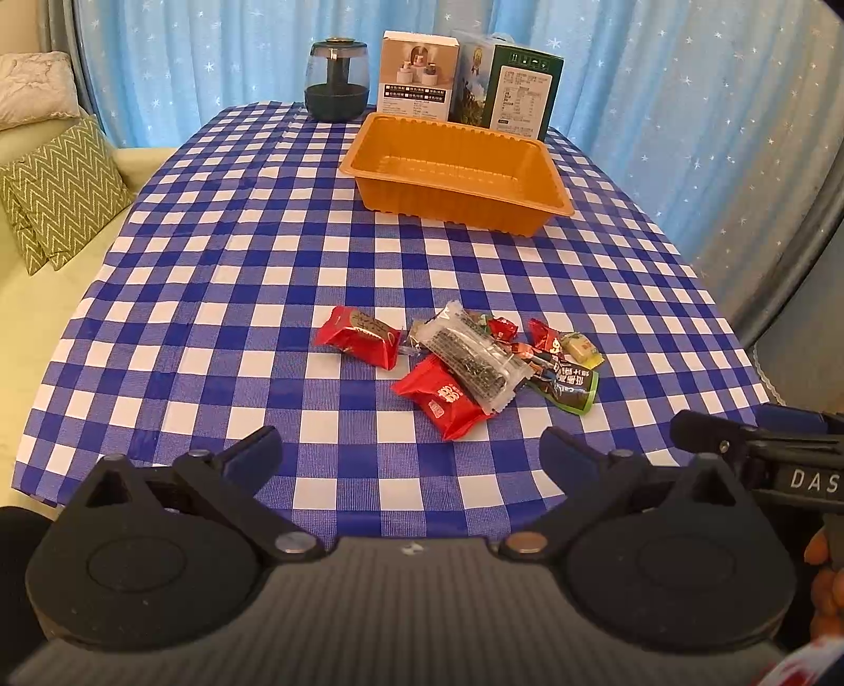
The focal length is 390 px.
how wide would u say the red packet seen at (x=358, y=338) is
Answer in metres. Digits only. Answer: 0.035
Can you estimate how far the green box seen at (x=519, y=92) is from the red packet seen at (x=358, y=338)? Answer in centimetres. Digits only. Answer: 51.8
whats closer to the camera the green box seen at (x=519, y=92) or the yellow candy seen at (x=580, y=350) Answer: yellow candy
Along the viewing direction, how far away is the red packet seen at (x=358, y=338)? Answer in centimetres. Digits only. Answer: 30.3
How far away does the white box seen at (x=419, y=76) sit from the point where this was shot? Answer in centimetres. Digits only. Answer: 58.8
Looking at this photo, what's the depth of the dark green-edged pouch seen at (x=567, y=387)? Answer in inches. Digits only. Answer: 12.0
